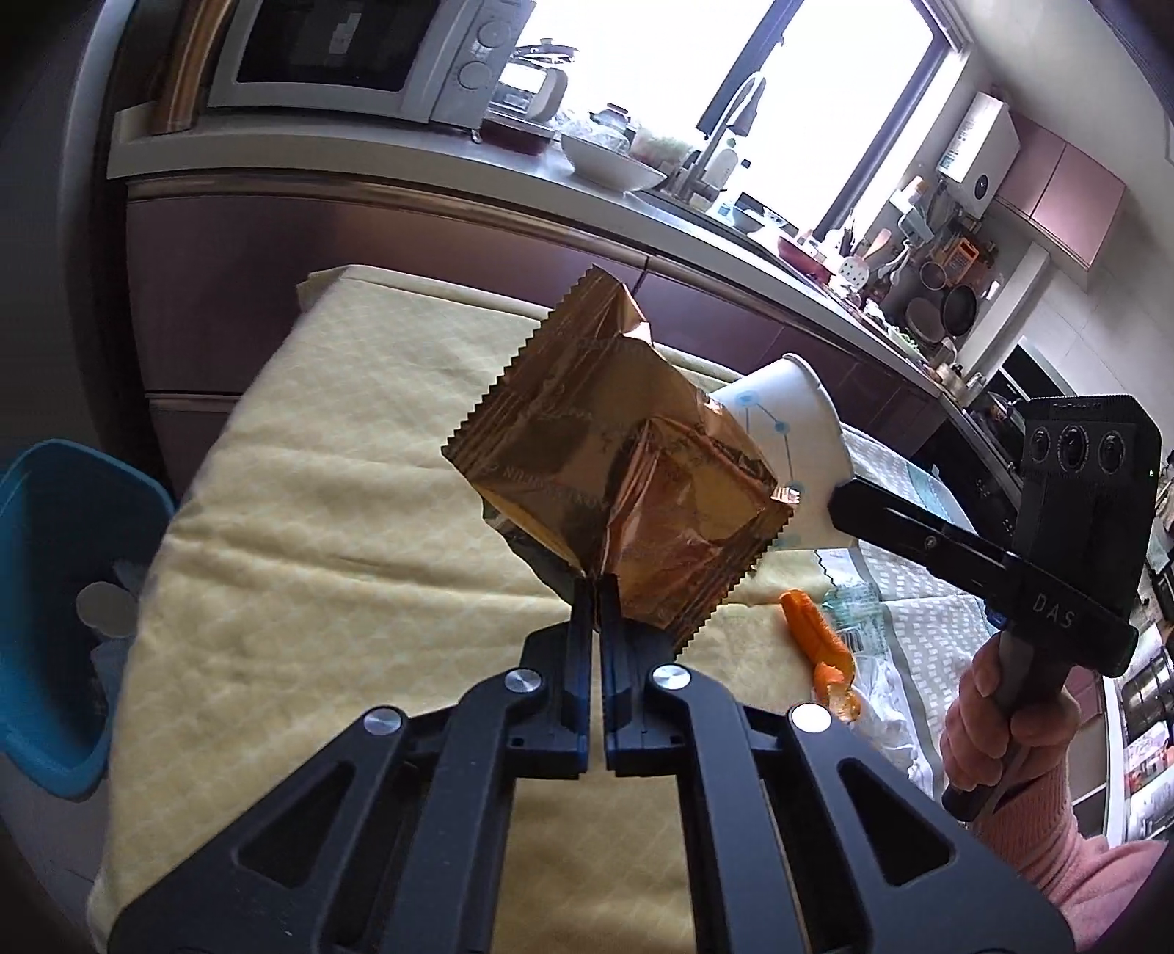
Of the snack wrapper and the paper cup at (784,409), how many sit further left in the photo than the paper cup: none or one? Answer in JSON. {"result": "one"}
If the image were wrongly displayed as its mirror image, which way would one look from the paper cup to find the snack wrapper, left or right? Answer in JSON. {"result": "right"}
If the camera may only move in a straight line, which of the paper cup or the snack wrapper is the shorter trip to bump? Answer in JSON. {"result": "the snack wrapper"}
